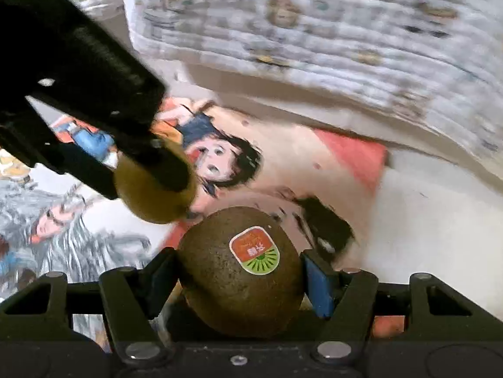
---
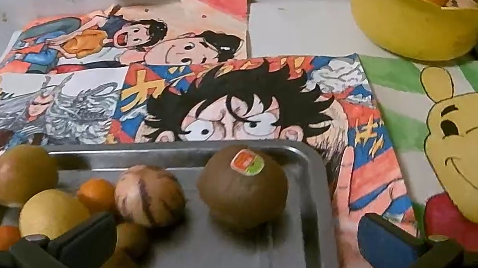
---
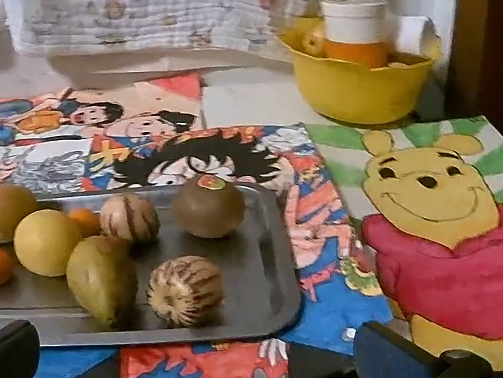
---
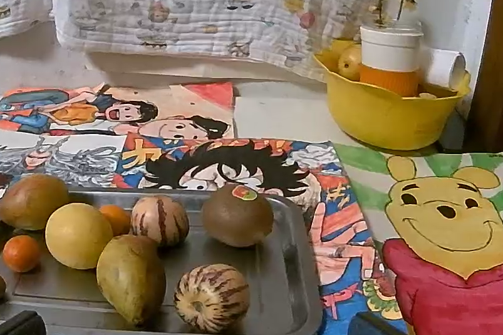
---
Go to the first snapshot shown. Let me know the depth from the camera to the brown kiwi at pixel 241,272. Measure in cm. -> The depth is 11.8cm.
